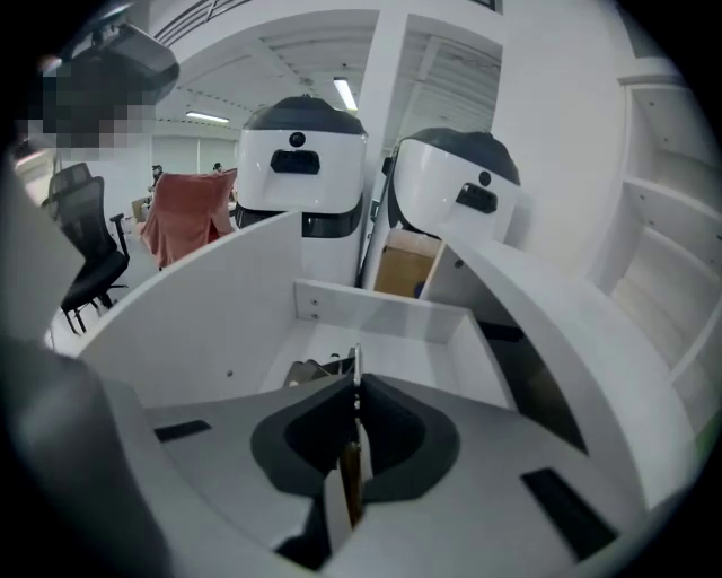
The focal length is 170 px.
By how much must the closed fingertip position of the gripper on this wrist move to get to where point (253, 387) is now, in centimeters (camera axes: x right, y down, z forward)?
(-12.6, 6.6, 6.3)

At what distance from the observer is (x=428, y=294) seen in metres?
0.268

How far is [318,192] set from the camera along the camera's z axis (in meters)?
0.544

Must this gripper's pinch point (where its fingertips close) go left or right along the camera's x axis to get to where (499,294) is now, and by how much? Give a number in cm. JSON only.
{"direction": "right", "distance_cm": 9.1}

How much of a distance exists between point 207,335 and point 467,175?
0.709m

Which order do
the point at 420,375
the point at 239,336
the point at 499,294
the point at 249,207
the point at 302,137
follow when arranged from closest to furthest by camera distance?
the point at 499,294
the point at 239,336
the point at 420,375
the point at 302,137
the point at 249,207

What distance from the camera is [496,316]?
0.917 ft

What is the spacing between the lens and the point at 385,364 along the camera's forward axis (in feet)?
0.819

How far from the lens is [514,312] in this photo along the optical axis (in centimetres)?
7.4

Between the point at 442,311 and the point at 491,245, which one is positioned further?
the point at 442,311

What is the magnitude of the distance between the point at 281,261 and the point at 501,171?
73.8cm

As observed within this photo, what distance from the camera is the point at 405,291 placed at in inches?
15.82

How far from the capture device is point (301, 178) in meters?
0.511

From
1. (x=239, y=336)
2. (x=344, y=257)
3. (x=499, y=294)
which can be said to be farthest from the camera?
(x=344, y=257)

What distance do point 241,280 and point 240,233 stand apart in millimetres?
42

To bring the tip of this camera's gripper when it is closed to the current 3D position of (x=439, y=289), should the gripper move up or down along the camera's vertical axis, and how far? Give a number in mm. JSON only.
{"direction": "up", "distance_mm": 54}

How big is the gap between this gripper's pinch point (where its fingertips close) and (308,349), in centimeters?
16.6

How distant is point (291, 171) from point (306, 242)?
0.263 meters

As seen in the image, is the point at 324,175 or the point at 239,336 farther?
the point at 324,175

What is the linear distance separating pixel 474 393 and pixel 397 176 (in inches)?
29.06

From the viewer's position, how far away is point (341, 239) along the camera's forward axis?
67.2cm

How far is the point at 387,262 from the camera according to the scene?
375mm

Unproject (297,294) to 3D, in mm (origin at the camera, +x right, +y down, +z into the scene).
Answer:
(-105, 6, 262)

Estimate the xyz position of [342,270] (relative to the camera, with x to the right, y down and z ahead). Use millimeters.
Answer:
(-92, -90, 768)

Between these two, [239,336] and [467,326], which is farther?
[467,326]

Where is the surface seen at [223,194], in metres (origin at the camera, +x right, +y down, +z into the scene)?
(-0.876, -0.604, 0.813)

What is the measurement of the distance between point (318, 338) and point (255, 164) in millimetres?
616
